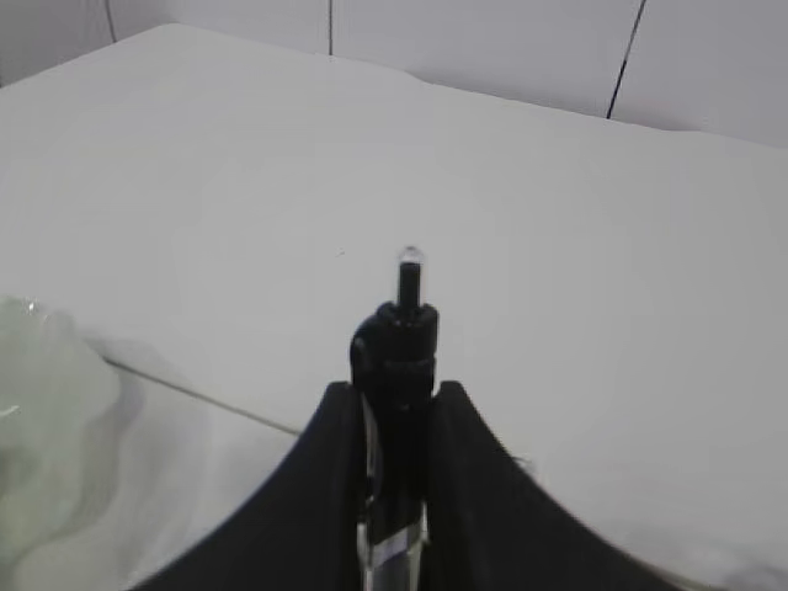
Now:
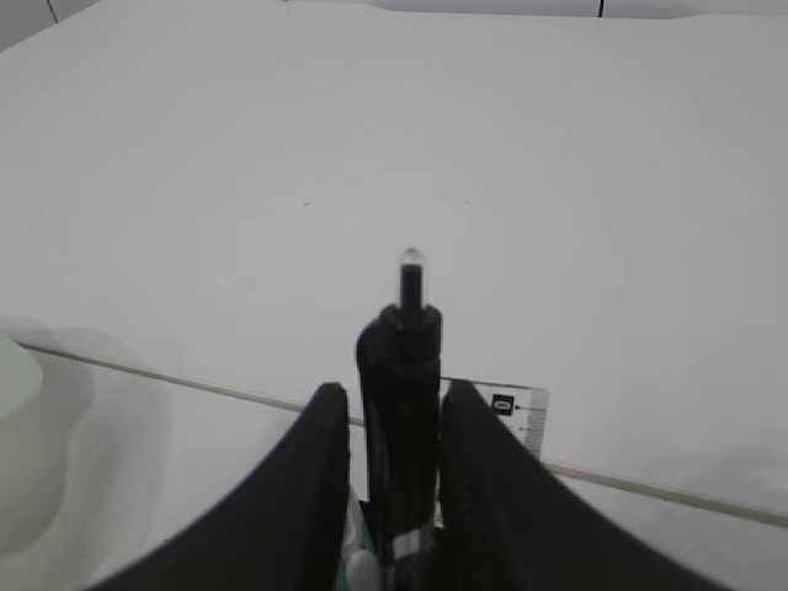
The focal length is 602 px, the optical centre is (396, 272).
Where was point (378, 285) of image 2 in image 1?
hidden
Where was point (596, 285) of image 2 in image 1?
[576, 368]
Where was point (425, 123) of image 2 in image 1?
[445, 197]
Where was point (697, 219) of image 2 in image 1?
[667, 322]
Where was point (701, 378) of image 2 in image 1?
[651, 461]
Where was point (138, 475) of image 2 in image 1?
[179, 479]
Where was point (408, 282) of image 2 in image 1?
moved
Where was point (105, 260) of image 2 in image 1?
[156, 283]
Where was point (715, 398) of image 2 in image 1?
[661, 479]
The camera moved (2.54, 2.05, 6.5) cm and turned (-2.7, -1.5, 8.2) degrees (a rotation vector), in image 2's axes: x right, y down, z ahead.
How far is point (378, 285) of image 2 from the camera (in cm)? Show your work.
Same point in image 1: hidden, so can't triangulate
Depth by eye ~ 37.6 cm
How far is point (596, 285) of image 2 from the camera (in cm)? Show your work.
Same point in image 1: (576, 368)
Lens distortion: small
Corrected for the turn = (576, 368) rotated by (2.7, 1.5, -8.2) degrees = (602, 312)
Shift in y = 312 - 285 = 27 px
Pixels from centre = 312 - 272 = 40 px
Depth = (focal length * move down - pixels from centre * move ahead) / shift = (602 * 2.05 - 40 * 6.5) / 27 = (1234.1 - 260) / 27 = 974.1 / 27 = 36.1 cm
